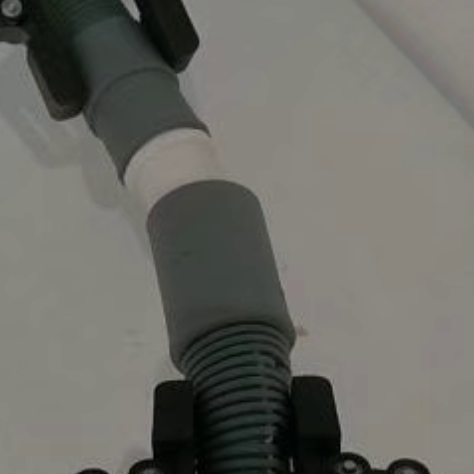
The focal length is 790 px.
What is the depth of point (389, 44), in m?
0.37
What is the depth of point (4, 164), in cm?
28.8
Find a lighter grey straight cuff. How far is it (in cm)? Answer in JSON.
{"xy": [136, 104], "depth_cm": 18.1}
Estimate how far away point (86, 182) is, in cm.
29.0
